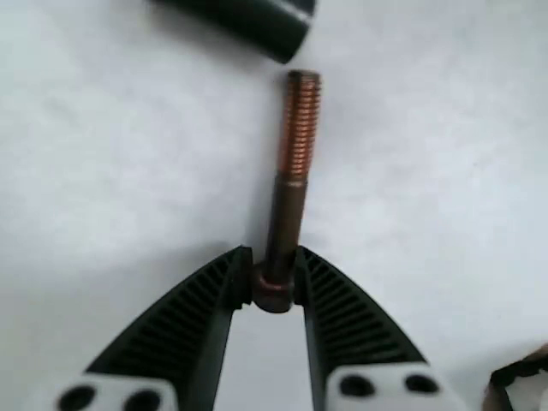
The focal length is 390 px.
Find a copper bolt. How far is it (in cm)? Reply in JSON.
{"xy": [291, 170], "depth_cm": 11.3}
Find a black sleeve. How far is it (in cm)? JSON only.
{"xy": [247, 18], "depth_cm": 8.4}
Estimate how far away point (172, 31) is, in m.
0.10
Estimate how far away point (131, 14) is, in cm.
9.2
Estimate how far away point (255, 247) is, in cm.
13.2
